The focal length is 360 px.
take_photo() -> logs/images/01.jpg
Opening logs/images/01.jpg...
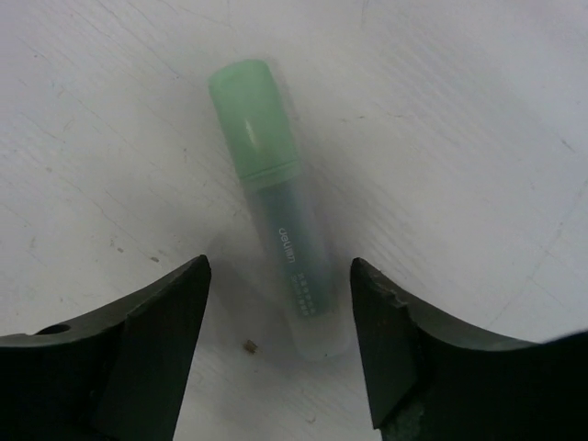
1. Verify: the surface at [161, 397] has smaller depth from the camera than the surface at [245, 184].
yes
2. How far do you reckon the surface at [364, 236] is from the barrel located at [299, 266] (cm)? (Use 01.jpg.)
about 3.0 centimeters
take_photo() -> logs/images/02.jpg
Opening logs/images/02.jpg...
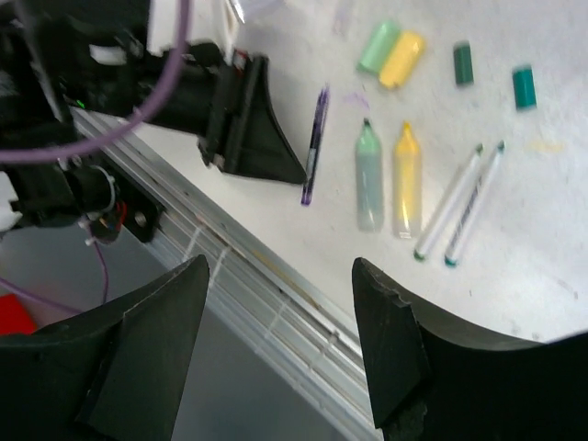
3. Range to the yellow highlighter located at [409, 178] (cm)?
about 31.6 centimeters
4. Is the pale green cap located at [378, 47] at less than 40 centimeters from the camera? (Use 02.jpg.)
yes
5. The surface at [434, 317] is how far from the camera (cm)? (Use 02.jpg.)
about 8.6 centimeters
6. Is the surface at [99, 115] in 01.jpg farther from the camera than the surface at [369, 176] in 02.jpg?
no
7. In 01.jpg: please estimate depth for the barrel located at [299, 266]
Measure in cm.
about 14.4 centimeters
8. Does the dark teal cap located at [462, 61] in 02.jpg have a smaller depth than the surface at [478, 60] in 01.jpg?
no
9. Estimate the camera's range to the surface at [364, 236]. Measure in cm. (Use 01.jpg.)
about 15.0 centimeters
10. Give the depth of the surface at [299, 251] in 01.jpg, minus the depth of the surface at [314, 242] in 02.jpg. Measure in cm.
-24.8 centimeters
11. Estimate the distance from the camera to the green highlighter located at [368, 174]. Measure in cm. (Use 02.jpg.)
about 33.3 centimeters
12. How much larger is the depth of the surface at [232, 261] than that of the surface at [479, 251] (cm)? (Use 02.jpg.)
about 14.3 centimeters
